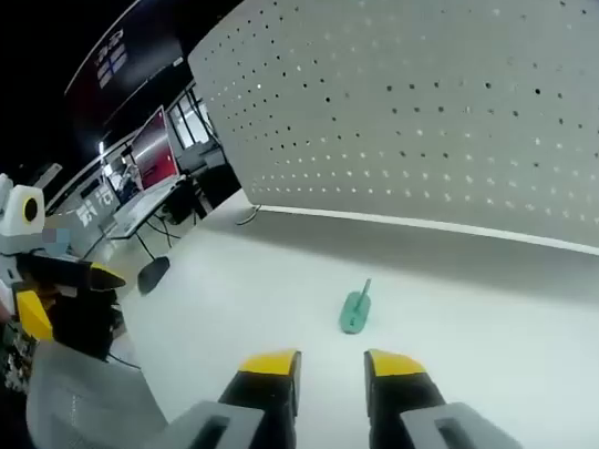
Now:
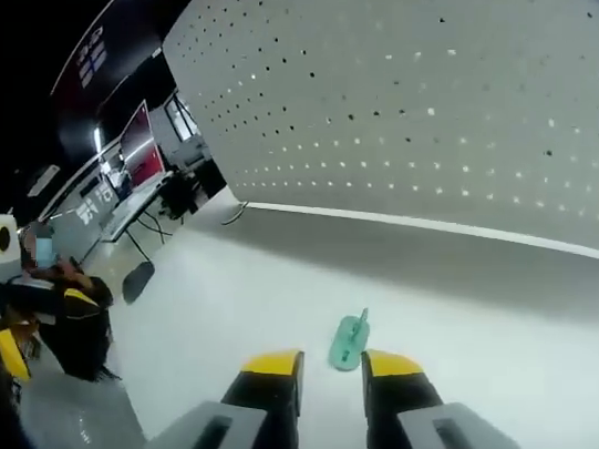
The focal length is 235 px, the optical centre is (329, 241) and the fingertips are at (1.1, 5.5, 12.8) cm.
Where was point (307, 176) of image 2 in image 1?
[318, 184]
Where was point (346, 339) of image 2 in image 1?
[351, 309]
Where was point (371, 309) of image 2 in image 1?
[372, 285]
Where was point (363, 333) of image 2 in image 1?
[365, 302]
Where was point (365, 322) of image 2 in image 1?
[367, 294]
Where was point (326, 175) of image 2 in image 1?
[335, 183]
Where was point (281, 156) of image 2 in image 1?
[296, 166]
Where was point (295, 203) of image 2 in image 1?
[305, 206]
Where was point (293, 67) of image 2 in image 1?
[312, 90]
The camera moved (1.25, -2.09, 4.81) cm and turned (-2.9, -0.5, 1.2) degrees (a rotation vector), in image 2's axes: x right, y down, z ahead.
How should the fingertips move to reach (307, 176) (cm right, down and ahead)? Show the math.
Match in image 1: (318, 184)
Lens distortion: small
Without the rotation = (318, 184) rotated by (2.9, 0.5, -1.2) degrees = (319, 171)
Shift in x = 319 - 307 = 12 px
Pixels from centre = 319 - 329 = -10 px
Depth = (focal length * move right - pixels from centre * move ahead) / shift = (235 * 1.25 - (-10) * 4.81) / 12 = (293.75 - (-48.1)) / 12 = 341.85 / 12 = 28.5 cm
Right of the camera ≈ -2.7 cm
Down from the camera ≈ -8.1 cm
From the fingertips = (right, down, depth) - fingertips = (-2.7, -8.1, 28.5) - (1.1, 5.5, 12.8) = (-3.8, -13.6, 15.7) cm
Would the fingertips close on that exact spot? no
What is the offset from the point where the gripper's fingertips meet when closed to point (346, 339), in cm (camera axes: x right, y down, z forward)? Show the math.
Match in image 1: (351, 309)
Lens distortion: too large to triangulate
Estimated depth ≈ 17.2 cm
Right of the camera ≈ 1.3 cm
Down from the camera ≈ 7.7 cm
From the fingertips = (right, down, depth) - fingertips = (1.3, 7.7, 17.2) - (1.1, 5.5, 12.8) = (0.2, 2.2, 4.4) cm
Would the fingertips close on that exact spot? no
